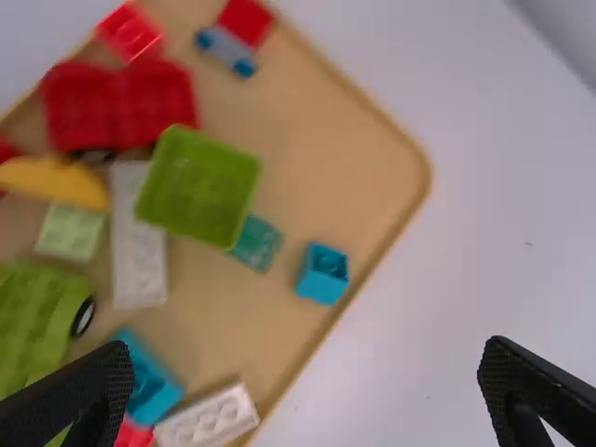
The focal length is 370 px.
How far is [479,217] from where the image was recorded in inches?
13.32

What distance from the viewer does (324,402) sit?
0.29 metres

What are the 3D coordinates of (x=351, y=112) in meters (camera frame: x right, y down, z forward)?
(0.039, -0.098, 0.311)

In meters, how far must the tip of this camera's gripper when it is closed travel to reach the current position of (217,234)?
0.16

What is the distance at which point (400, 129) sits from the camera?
1.040 ft

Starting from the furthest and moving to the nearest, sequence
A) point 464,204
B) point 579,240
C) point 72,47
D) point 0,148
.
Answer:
point 579,240 → point 464,204 → point 72,47 → point 0,148

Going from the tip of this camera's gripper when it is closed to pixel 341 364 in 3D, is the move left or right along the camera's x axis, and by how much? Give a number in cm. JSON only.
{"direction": "right", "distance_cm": 2.8}

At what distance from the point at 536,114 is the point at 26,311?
46.3 cm

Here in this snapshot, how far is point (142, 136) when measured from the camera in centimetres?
24.5

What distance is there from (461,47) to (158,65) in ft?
0.92

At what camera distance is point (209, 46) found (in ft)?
0.89

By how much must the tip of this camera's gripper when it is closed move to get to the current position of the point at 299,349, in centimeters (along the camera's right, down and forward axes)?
(-0.6, 6.2, 19.0)

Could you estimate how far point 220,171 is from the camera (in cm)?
24.5

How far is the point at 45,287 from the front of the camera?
0.732ft

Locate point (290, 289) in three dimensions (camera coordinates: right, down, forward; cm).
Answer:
(-1.3, 4.9, 28.8)

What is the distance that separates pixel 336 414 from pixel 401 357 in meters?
0.07

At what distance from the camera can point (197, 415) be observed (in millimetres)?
253

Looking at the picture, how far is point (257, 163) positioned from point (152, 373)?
0.16m

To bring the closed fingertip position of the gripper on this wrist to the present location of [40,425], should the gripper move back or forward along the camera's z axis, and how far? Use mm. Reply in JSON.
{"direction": "back", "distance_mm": 31}

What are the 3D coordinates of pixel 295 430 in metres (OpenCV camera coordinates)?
(-0.008, 0.159, 0.281)

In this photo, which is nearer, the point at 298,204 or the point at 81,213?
the point at 81,213

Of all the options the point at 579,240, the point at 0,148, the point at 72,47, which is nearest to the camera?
the point at 0,148

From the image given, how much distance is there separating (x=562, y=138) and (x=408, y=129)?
179mm

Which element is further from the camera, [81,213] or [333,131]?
[333,131]

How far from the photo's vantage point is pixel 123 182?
0.819 feet

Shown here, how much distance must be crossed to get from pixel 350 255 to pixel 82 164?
0.21m

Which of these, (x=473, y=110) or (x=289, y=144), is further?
(x=473, y=110)
